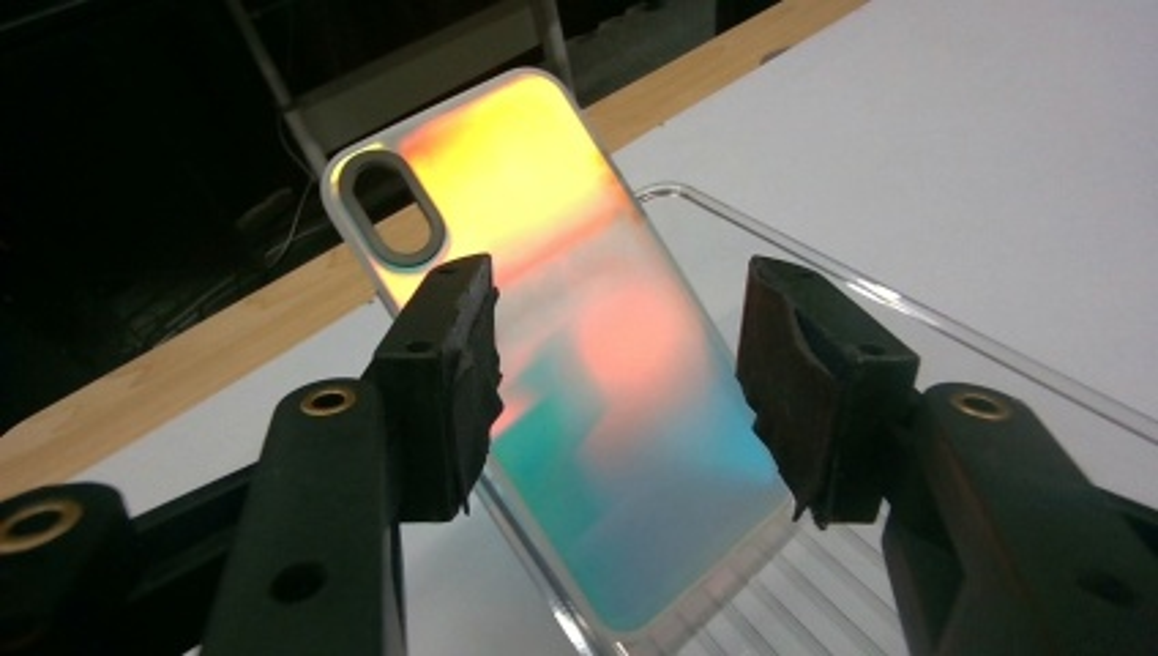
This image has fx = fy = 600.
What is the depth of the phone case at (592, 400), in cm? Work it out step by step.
Real size ~ 15.6 cm
Opposite edges: (435, 110), (709, 614)
Size in the image = sqrt((709 - 435)**2 + (614 - 110)**2) = 574 px
Distance from the camera = focal length * real size / size in the image = 600 * 15.6 / 574 = 16.3 cm
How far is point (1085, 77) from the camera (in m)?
0.312
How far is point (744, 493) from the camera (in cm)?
17.2
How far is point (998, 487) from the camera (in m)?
0.060
